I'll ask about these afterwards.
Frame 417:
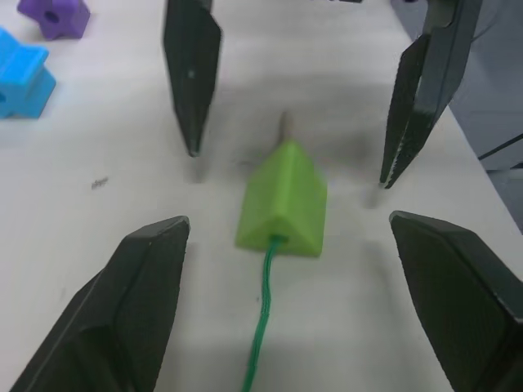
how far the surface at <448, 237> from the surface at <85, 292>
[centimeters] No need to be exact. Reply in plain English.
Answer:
approx 8 centimetres
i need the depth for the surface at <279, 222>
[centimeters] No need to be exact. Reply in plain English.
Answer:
Its depth is about 10 centimetres.
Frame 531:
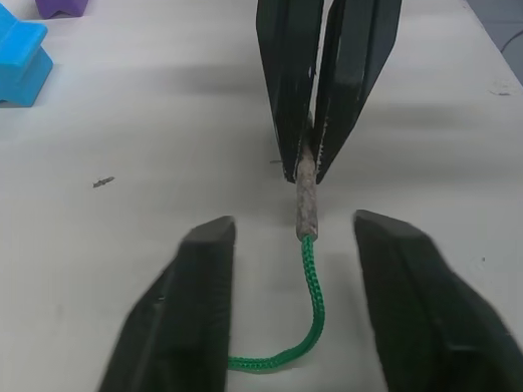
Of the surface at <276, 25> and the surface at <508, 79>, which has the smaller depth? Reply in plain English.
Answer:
The surface at <276, 25> is closer.
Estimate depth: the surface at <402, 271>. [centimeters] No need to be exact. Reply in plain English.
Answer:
Roughly 7 centimetres from the viewpoint.
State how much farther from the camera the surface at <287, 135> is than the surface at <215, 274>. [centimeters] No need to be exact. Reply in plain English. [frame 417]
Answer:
4 centimetres farther.
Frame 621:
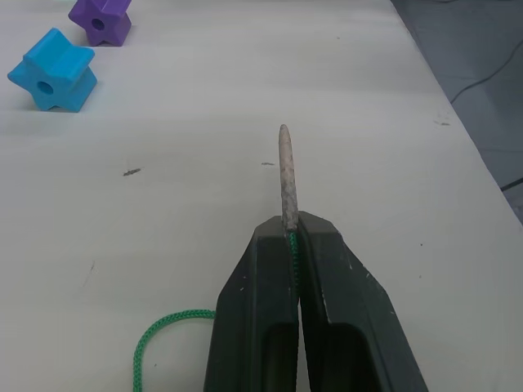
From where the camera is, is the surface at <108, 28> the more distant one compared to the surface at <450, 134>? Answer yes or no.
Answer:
yes
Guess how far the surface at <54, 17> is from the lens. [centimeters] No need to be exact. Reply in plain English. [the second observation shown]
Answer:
It's roughly 22 centimetres from the lens.
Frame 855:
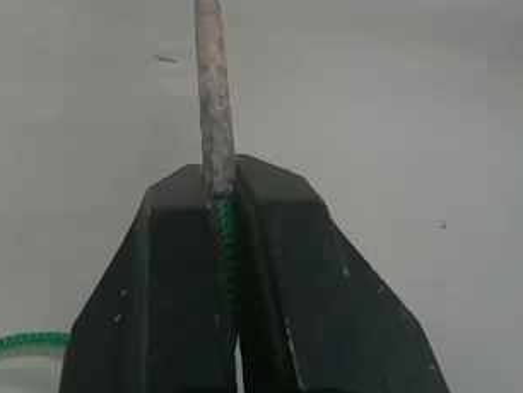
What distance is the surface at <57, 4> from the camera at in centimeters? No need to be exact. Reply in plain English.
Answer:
17 centimetres, roughly.
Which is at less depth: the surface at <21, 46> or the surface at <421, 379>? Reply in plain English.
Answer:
The surface at <421, 379> is closer to the camera.
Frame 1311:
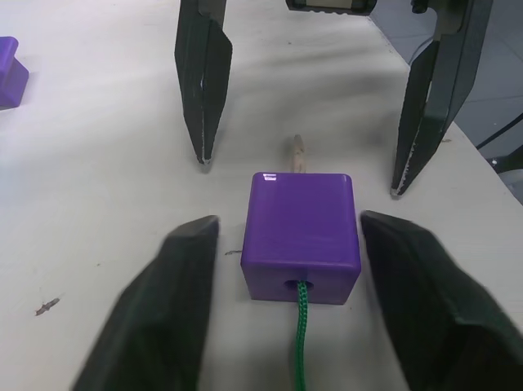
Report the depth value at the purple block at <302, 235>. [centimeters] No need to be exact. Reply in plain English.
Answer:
Maybe 8 centimetres.
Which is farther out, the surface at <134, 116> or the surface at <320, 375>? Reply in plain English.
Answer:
The surface at <134, 116>, it's more distant.
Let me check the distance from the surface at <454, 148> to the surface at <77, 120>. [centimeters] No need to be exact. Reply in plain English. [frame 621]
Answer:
I'd say 20 centimetres.
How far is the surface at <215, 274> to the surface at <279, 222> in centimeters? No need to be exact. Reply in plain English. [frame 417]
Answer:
I'd say 3 centimetres.
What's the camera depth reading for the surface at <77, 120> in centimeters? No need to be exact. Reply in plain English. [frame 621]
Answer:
The camera is 18 centimetres from the surface at <77, 120>.
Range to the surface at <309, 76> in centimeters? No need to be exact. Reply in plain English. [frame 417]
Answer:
Close to 18 centimetres.
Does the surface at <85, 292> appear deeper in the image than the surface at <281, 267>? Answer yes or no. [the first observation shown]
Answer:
no
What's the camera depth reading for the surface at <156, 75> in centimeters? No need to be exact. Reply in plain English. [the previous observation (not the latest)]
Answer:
It's roughly 16 centimetres from the lens.
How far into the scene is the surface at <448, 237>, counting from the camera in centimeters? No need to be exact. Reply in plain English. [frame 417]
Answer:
It's roughly 7 centimetres from the lens.
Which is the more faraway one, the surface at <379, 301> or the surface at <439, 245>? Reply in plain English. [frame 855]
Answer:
The more distant is the surface at <439, 245>.
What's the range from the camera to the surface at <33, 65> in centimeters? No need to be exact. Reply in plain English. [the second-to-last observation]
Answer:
16 centimetres.
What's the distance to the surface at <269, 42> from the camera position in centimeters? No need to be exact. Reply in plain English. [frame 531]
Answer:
10 centimetres, roughly.
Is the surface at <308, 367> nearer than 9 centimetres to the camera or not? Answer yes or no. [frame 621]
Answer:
yes
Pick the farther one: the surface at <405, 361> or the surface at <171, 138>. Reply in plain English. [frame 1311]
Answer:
I think the surface at <171, 138>.
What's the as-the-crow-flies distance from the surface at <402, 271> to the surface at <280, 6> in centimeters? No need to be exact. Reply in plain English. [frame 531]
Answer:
Best guess: 7 centimetres.
